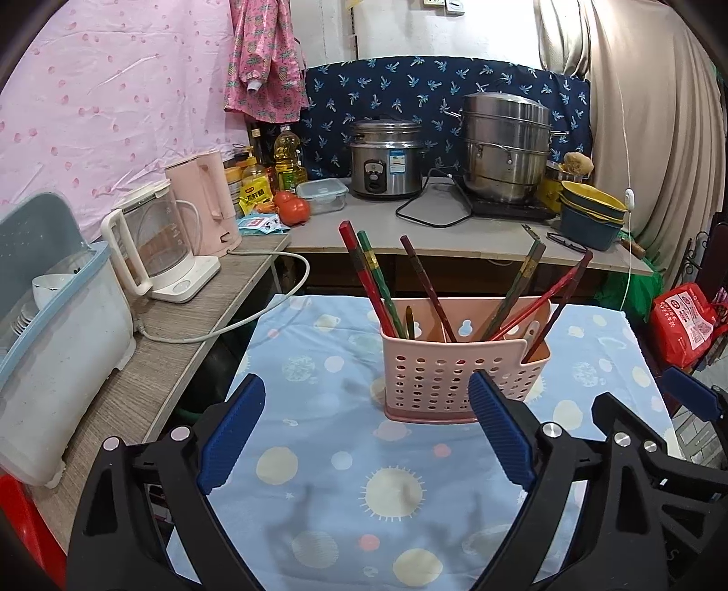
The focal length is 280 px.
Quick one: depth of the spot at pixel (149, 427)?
From the lens, the spot at pixel (149, 427) is about 24.6 cm away.
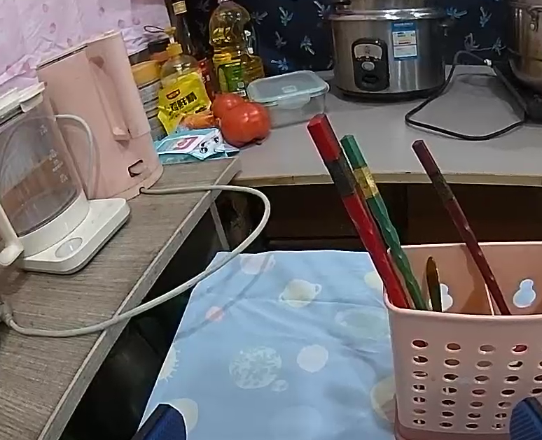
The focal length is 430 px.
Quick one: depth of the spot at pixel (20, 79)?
From the lens, the spot at pixel (20, 79) is about 68.1 cm away.
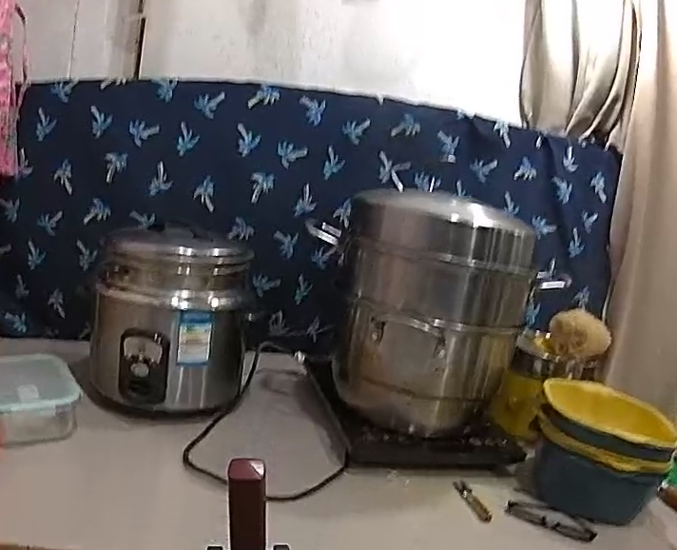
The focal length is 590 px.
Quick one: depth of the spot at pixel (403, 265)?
From the lens, the spot at pixel (403, 265) is about 76.4 cm away.
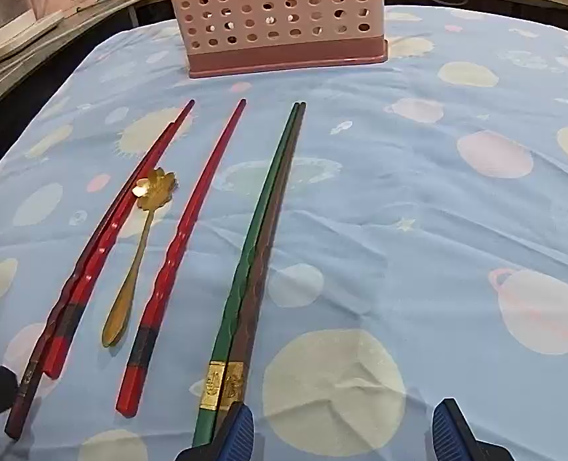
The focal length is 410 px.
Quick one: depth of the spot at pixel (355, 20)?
From the lens, the spot at pixel (355, 20) is about 31.4 cm away.
